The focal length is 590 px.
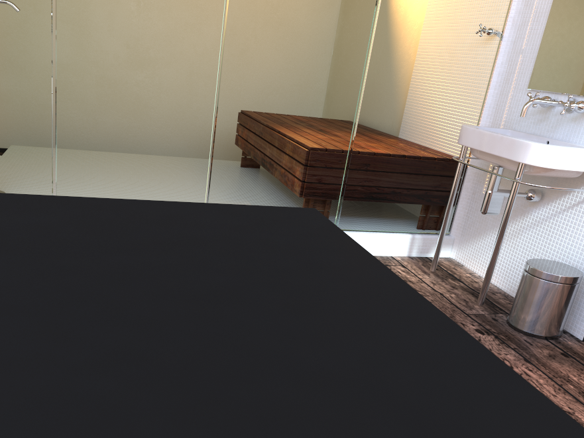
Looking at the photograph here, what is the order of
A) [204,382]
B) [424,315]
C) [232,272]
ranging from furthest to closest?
[232,272]
[424,315]
[204,382]

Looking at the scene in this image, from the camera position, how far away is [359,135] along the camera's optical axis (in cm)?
293

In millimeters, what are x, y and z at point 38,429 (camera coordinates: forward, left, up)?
(250, 111, -91)

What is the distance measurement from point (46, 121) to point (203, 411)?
2496 mm

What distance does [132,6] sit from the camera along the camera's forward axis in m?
2.48

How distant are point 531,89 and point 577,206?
2.07 feet

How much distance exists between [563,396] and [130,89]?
2.07m

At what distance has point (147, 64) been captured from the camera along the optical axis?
8.40 ft

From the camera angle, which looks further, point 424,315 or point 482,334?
point 482,334

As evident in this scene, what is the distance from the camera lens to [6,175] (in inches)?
99.5

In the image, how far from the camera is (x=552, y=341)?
7.71 ft

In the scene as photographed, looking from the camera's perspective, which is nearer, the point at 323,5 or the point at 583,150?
the point at 583,150

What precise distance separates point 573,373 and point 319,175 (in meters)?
1.44

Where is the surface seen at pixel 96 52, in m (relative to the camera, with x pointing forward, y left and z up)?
(2.49, 0.82, 0.69)

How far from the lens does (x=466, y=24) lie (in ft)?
9.58

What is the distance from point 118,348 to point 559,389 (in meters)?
1.99

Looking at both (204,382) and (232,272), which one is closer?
(204,382)

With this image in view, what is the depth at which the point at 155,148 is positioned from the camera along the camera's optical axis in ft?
8.77

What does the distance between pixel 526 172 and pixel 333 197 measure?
962 mm

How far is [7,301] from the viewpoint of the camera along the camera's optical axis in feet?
1.19

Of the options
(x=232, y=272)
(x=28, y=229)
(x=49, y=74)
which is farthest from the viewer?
(x=49, y=74)

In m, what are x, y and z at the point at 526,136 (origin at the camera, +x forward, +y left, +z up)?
(2.72, -1.07, 0.37)

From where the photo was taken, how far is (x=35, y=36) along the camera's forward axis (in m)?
2.41
